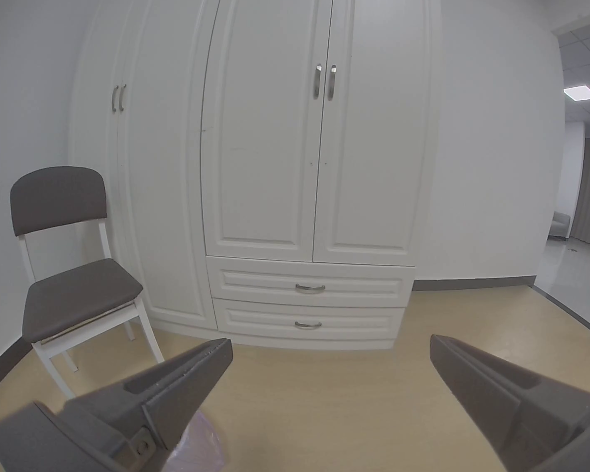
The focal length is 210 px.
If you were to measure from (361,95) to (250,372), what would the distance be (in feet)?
3.56

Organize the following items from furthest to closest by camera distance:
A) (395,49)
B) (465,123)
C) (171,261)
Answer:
(465,123) > (171,261) > (395,49)

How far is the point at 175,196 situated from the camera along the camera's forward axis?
0.74 m

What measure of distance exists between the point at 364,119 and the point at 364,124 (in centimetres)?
1.4

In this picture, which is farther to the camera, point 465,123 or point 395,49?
point 465,123

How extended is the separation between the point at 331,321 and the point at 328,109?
77.9 centimetres

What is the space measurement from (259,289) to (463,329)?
112.3cm

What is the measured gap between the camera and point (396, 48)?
1.680 ft

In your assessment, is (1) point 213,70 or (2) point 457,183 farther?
(2) point 457,183

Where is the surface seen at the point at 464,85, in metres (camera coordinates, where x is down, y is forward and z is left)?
(-0.959, 0.916, -1.032)

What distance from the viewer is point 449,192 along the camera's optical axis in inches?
44.42

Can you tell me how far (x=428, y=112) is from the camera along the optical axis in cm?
56.4

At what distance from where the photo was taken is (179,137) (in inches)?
26.47

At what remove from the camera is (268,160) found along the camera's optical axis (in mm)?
673

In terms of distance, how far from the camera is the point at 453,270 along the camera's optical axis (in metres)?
1.28

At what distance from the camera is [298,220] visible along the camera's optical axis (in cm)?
72.4

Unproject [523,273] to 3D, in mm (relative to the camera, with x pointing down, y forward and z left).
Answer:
(339, 1228, -1965)

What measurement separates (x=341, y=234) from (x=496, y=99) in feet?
4.91

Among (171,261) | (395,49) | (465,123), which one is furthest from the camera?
(465,123)

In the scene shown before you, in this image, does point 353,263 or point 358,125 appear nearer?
point 358,125

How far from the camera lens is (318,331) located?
857 millimetres

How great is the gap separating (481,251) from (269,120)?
63.80 inches

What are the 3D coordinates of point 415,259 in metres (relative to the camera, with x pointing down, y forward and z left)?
(0.090, 0.717, -0.443)
